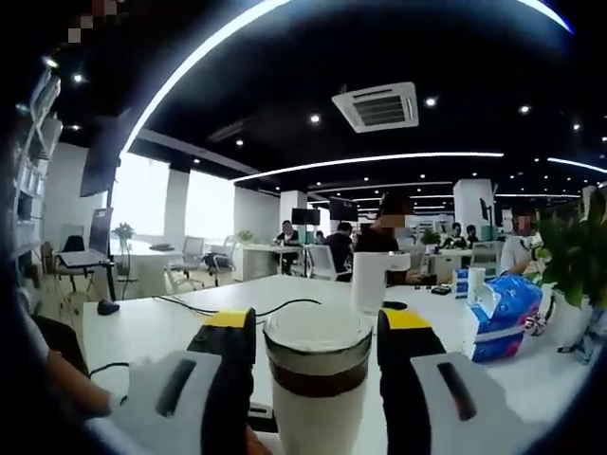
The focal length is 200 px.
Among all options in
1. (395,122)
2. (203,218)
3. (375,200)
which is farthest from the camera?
(375,200)

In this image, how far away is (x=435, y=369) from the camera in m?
0.045

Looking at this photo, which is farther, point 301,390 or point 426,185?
point 426,185

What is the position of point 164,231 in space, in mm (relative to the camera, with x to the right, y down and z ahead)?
(-3542, 259, 3785)

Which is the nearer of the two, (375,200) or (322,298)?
(322,298)

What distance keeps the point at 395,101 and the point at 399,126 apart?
59.4 cm

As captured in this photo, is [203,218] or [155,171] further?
[203,218]

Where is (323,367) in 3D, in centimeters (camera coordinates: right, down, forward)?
(0.5, 6.5, 7.2)

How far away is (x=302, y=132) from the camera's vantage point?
353.9 centimetres

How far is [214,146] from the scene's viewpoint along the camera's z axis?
3953 millimetres

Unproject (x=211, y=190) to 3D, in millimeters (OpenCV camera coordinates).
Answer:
(-2919, -879, 5120)

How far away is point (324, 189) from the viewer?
20.537 ft

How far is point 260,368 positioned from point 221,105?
135.59 inches

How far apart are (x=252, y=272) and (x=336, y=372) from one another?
13.447ft

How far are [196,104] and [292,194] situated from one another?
4102mm

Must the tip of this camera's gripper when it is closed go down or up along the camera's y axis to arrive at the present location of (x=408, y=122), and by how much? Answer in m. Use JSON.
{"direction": "up", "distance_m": 1.443}

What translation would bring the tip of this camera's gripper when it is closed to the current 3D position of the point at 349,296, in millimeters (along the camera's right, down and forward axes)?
(145, 274, 696)

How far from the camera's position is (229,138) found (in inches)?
146.34

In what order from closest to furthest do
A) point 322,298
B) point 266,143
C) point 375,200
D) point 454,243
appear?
point 322,298 < point 454,243 < point 266,143 < point 375,200

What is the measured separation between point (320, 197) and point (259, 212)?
2001 millimetres

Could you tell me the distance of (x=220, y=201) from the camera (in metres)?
5.363

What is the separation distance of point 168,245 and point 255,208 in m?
4.094

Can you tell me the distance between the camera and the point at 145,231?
3.317 meters

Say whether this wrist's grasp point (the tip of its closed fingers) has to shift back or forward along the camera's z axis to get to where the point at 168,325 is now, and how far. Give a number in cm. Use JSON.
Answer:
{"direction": "forward", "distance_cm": 26.8}

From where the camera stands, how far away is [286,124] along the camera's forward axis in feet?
10.778

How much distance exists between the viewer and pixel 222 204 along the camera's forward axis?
5412 millimetres

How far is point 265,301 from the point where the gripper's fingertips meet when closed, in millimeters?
688
